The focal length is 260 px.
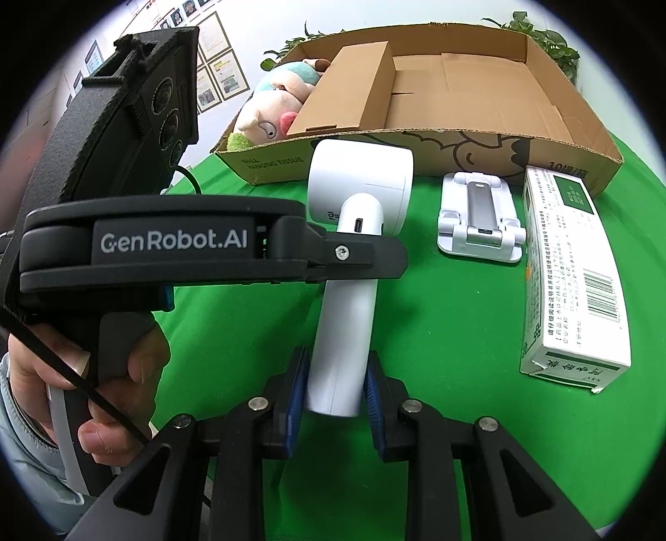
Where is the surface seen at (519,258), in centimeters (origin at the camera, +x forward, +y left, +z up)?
(17.6, -15.5, 2.5)

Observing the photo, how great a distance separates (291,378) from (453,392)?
107 millimetres

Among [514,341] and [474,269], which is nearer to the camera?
[514,341]

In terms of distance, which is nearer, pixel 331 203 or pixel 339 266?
pixel 339 266

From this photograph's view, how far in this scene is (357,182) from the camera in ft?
0.481

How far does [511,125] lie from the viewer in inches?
9.10

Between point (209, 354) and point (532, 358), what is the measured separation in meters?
0.246

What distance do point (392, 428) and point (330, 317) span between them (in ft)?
0.206

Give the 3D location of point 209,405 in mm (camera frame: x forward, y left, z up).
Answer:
(174, 102, -95)

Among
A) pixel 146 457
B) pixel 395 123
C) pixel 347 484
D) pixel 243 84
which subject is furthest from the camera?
pixel 243 84

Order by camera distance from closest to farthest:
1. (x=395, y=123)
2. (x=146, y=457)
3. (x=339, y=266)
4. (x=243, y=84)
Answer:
(x=146, y=457) → (x=339, y=266) → (x=395, y=123) → (x=243, y=84)

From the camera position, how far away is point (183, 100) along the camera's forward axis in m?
0.086

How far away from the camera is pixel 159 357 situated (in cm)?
9.8

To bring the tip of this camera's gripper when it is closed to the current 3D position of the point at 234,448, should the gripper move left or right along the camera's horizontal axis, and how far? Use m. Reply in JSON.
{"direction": "left", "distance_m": 0.030}

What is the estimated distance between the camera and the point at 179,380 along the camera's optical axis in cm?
19.5

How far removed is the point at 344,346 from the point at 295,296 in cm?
10.1

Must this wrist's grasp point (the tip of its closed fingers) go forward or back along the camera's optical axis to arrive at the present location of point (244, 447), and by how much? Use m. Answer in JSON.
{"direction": "back", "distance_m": 0.069}

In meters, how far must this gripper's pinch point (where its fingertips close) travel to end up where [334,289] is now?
0.036

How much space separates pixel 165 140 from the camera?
0.086m

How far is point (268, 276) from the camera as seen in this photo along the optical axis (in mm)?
71

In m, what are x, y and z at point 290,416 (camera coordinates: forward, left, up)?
(0.080, 0.016, -0.045)

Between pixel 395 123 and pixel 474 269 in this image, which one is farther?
pixel 395 123

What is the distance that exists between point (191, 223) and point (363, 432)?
150mm

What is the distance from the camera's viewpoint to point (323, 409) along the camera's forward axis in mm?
110

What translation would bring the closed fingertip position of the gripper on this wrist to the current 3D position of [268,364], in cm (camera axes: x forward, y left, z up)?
(5.4, 5.2, -2.1)

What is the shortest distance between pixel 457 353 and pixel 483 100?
0.362 metres

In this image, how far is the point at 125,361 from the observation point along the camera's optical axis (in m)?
0.084
